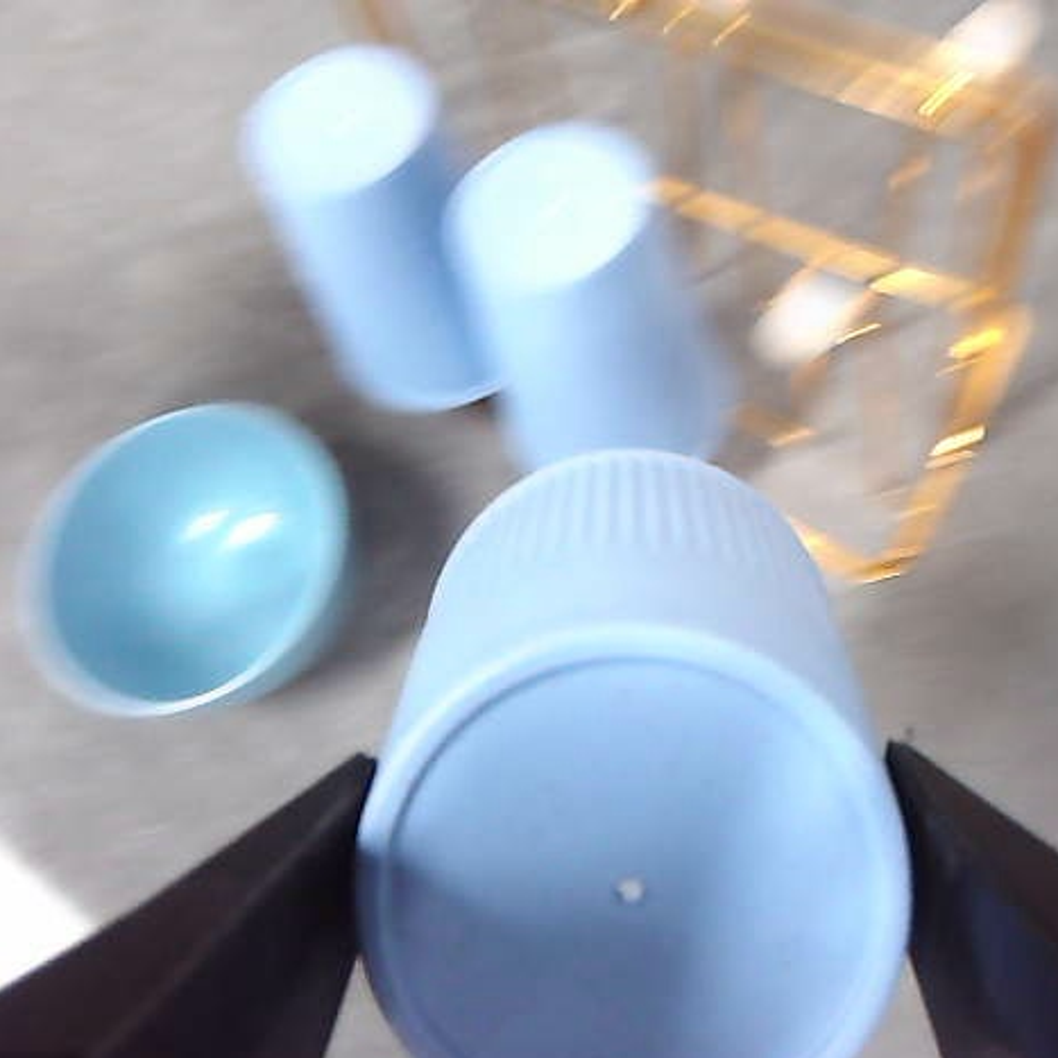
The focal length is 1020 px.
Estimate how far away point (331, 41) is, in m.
0.538
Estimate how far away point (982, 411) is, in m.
0.400
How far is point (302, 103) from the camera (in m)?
0.319
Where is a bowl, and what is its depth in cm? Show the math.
Pixel: (189, 553)
Edge pixels: (30, 559), (347, 559)
Size in the image = 347 - 30 = 317 px
Real size ~ 12.0 cm
Depth = focal length * real size / size in the image = 1020 * 12.0 / 317 = 38.6 cm
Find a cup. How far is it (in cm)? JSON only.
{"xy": [345, 148], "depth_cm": 31.0}
